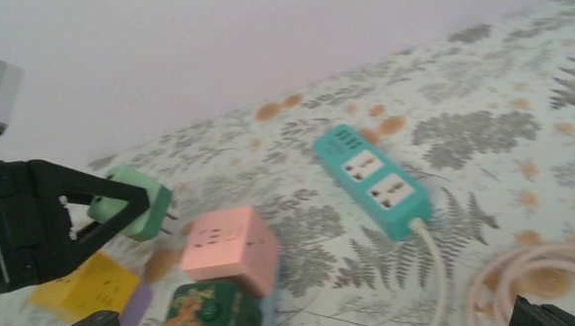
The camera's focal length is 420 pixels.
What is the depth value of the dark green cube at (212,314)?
305 millimetres

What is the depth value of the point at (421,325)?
323 millimetres

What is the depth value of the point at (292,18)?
570 millimetres

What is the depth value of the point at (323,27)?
579 millimetres

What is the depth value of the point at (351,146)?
458 millimetres

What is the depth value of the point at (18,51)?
605 millimetres

